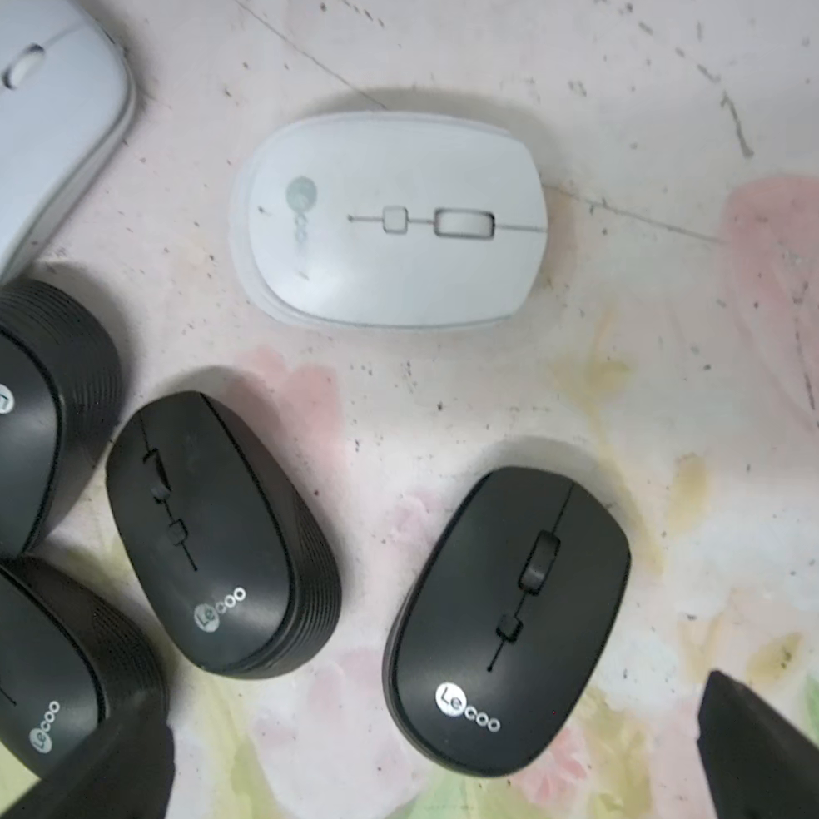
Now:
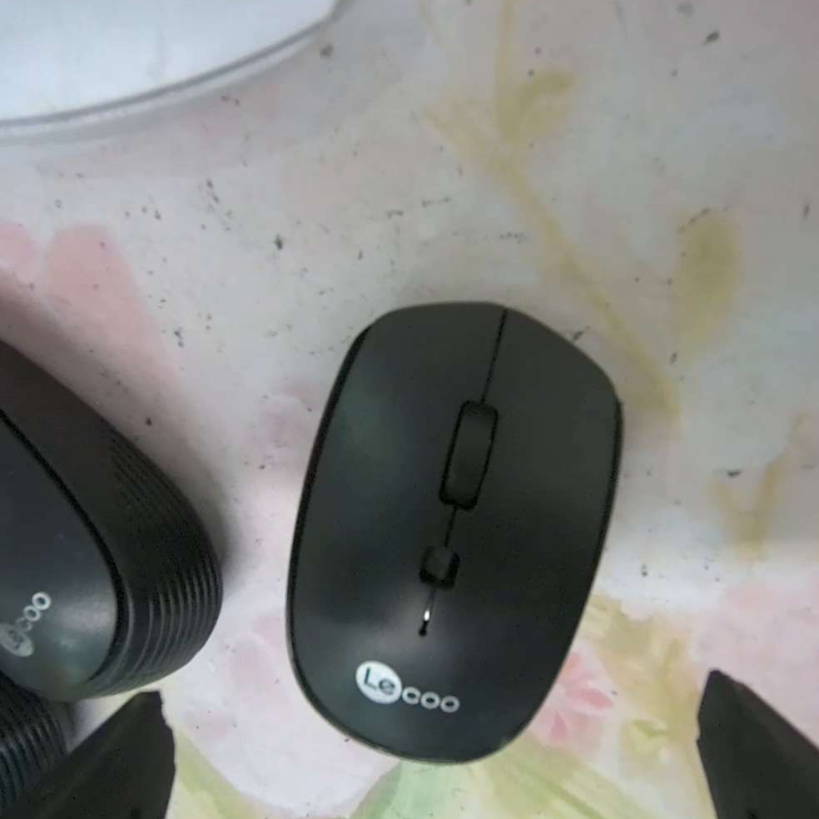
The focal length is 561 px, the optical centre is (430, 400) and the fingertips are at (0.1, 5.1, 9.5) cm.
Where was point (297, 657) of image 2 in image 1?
[395, 672]
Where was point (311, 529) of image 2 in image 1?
[428, 587]
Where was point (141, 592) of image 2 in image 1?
[301, 605]
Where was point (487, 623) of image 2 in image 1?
[531, 673]
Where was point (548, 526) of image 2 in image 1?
[578, 619]
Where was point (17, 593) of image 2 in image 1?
[224, 585]
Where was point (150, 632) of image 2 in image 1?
[295, 635]
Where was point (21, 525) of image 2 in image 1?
[242, 541]
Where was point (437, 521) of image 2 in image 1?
[513, 599]
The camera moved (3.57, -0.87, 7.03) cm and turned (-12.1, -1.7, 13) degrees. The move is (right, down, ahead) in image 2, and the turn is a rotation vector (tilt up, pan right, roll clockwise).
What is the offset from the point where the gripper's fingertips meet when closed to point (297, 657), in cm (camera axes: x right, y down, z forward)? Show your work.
In image 1: (395, 672)
Lens distortion: small
With the camera's turn undone = (395, 672) rotated by (12.1, 1.7, -13) degrees = (458, 537)
Parallax in x = 458 - 297 = 161 px
Pixels from centre = 458 - 430 = 28 px
Depth = (focal length * move right - pixels from centre * move ahead) / parallax = (561 * 3.57 - 28 * 7.03) / 161 = (2002.77 - 196.84) / 161 = 1805.93 / 161 = 11.2 cm
Right of the camera: about -2.7 cm
Down from the camera: about 4.8 cm
From the fingertips = (right, down, depth) - fingertips = (-2.7, 4.8, 11.2) - (0.1, 5.1, 9.5) = (-2.8, -0.3, 1.7) cm
Is that point where the fingertips would close? no
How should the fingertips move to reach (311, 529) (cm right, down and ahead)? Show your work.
In image 1: (428, 587)
Lens distortion: small
With the camera's turn undone = (428, 587) rotated by (12.1, 1.7, -13) degrees = (472, 457)
Parallax in x = 472 - 311 = 161 px
Pixels from centre = 472 - 430 = 42 px
Depth = (focal length * move right - pixels from centre * move ahead) / parallax = (561 * 3.57 - 42 * 7.03) / 161 = (2002.77 - 295.26) / 161 = 1707.51 / 161 = 10.6 cm
Right of the camera = (x - centre x) * depth / focal length = (311 - 430) * 10.6 / 561 = -2.2 cm
Down from the camera = (y - centre y) * depth / focal length = (529 - 400) * 10.6 / 561 = 2.4 cm
From the fingertips = (right, down, depth) - fingertips = (-2.2, 2.4, 10.6) - (0.1, 5.1, 9.5) = (-2.3, -2.7, 1.1) cm
Is that point where the fingertips would close? no
